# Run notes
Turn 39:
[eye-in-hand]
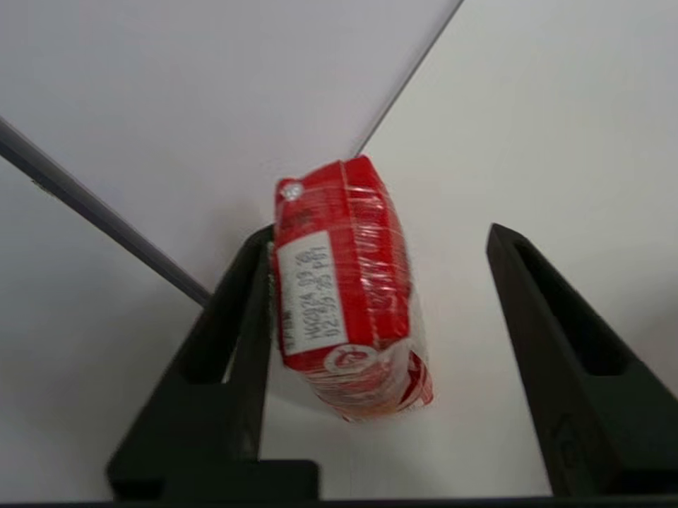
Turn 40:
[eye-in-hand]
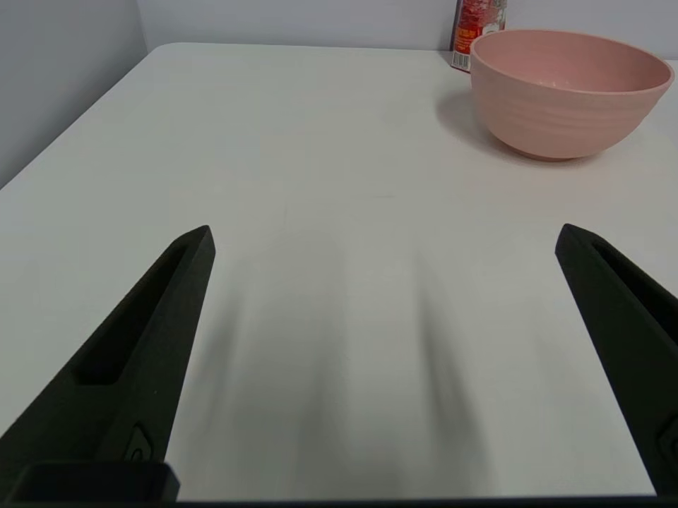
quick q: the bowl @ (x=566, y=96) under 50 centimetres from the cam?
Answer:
yep
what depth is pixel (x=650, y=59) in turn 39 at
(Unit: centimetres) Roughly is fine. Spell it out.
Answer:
twenty-two centimetres
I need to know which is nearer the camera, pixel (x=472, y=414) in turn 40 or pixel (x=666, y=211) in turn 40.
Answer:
pixel (x=472, y=414) in turn 40
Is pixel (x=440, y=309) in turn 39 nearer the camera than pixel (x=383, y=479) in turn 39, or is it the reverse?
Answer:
pixel (x=383, y=479) in turn 39
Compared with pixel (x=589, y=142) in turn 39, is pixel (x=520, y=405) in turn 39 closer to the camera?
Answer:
yep
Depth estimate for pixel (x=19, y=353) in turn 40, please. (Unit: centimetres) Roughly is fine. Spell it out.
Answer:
twenty-two centimetres
